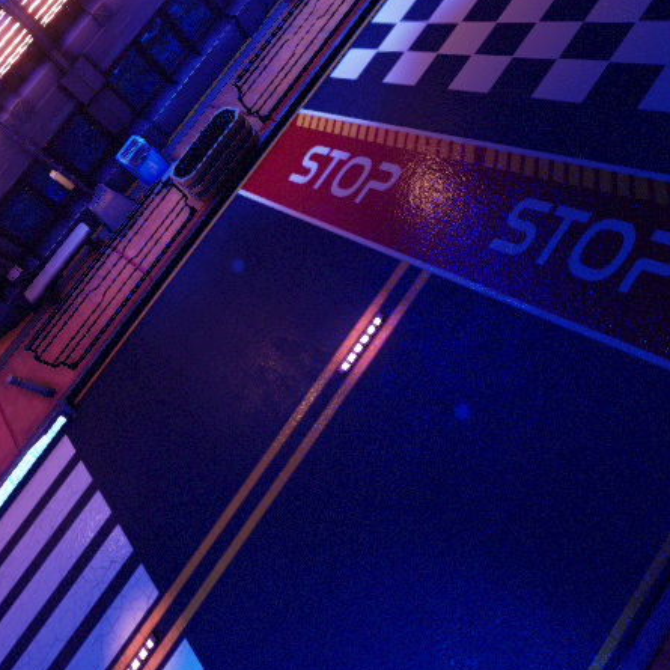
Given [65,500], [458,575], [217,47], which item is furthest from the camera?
[217,47]

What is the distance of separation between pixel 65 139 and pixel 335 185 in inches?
331

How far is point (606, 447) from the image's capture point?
5790 millimetres

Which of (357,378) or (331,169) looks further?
(331,169)

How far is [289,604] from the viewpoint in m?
6.83

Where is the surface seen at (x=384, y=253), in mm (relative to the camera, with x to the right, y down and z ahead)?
(904, -1481, 8730)

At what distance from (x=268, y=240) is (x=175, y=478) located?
517cm

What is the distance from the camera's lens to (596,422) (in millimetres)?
5950

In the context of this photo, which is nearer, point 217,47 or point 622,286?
point 622,286

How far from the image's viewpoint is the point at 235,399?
8.95 metres

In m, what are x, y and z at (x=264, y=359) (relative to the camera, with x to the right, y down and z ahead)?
(-1.33, 0.45, 9.04)

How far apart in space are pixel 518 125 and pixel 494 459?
19.3 feet

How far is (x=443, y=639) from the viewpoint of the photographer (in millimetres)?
5766

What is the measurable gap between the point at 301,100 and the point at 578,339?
9.28m

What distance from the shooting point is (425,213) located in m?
8.68

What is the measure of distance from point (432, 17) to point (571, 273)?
25.6 ft

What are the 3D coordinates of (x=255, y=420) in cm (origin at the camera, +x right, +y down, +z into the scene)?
(-141, 151, 852)

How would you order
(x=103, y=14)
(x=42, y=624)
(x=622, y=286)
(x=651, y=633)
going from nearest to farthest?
(x=651, y=633)
(x=622, y=286)
(x=42, y=624)
(x=103, y=14)

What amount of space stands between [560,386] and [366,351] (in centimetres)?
299

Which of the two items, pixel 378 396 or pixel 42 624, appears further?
pixel 42 624

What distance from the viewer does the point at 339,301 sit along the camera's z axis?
8.76 metres

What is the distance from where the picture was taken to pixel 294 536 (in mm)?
7231

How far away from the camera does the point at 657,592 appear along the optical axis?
198 inches
